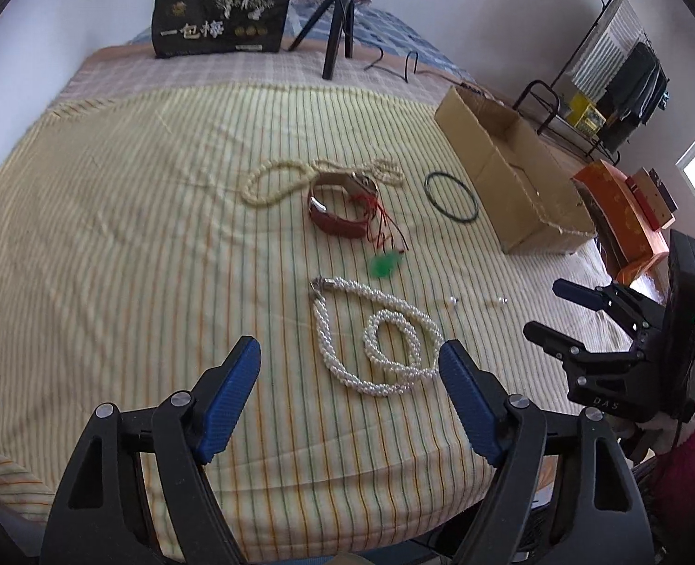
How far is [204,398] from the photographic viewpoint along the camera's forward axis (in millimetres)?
74

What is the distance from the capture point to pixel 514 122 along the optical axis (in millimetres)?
381

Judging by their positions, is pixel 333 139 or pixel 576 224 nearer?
pixel 333 139

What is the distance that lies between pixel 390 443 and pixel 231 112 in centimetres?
34.6

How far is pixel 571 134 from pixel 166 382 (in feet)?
9.979

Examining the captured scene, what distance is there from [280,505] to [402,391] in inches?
4.35

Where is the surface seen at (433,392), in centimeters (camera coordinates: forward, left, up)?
(19.1, -6.2, -8.0)

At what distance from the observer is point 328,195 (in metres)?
0.241

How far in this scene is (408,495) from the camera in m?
0.150

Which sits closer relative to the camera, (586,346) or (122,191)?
(122,191)

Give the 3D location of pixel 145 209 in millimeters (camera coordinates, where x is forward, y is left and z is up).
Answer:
(184, 163, 56)

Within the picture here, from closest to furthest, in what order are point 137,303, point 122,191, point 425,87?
point 137,303 → point 122,191 → point 425,87

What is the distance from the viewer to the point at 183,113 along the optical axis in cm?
24.0

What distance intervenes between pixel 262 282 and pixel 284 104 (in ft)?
0.759

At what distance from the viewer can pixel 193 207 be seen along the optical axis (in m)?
0.199

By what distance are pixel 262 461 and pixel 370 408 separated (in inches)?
3.05

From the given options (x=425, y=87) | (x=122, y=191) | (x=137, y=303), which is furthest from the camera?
(x=425, y=87)

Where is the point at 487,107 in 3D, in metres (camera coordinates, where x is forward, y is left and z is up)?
(0.359, -0.227, 0.279)

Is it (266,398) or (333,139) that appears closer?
(266,398)

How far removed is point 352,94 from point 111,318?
1.257 feet

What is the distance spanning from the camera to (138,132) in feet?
0.696

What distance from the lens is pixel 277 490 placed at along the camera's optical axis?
135 millimetres

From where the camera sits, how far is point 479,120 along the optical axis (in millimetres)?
379
